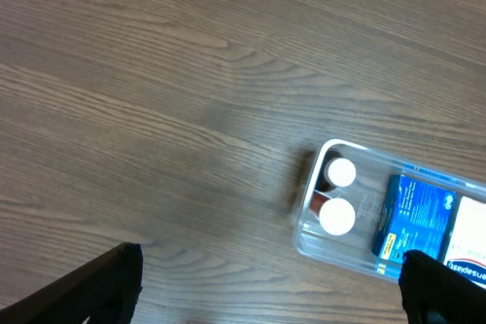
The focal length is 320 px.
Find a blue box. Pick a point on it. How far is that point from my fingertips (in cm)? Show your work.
Where the fingertips would meet: pixel (268, 262), depth: about 9.5 cm
Blue box: pixel (419, 203), depth: about 41.4 cm
Ahead = object depth - fingertip depth = 41.4 - 9.5 = 31.9 cm
Right of the fingertips: about 19.6 cm
Down from the fingertips: about 3.7 cm
Straight-line distance = sqrt(ahead^2 + right^2 + down^2) = sqrt(31.9^2 + 19.6^2 + 3.7^2) = 37.6 cm
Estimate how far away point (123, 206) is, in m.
0.410
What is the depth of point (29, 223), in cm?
39.7
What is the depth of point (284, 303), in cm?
42.8
